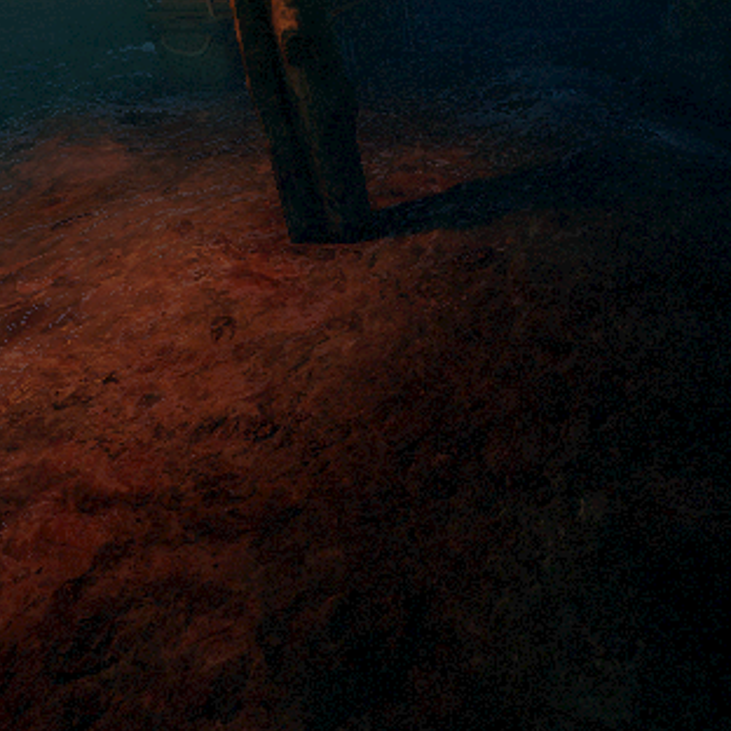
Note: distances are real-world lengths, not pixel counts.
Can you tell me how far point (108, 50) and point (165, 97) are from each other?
2.82m

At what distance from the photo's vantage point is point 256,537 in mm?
3119

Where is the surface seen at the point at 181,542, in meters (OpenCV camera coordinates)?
(-0.66, 0.63, 3.19)

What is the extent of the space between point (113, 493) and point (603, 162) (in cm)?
373

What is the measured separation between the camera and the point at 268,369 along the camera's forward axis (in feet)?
12.8

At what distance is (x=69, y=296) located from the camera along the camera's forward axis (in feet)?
15.8

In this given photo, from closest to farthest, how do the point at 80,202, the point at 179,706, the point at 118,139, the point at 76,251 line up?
the point at 179,706, the point at 76,251, the point at 80,202, the point at 118,139

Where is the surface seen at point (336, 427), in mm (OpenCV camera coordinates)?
(-102, 246, 3496)

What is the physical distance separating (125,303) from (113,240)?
893 mm

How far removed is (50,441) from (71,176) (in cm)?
337

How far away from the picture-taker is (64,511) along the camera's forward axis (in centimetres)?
343

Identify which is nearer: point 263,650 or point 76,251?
point 263,650

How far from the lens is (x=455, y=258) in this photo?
4.46m

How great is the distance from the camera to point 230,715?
262 cm

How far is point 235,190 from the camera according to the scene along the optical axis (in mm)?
5800

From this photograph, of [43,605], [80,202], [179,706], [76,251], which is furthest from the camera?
[80,202]

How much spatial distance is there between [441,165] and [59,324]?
276 cm

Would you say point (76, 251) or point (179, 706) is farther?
point (76, 251)

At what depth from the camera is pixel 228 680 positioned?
271 centimetres

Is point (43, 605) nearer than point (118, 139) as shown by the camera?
Yes

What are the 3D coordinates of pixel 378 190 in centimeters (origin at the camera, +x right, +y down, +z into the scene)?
(11, -130, 545)

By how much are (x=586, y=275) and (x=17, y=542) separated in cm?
292

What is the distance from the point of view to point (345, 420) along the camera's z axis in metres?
3.54
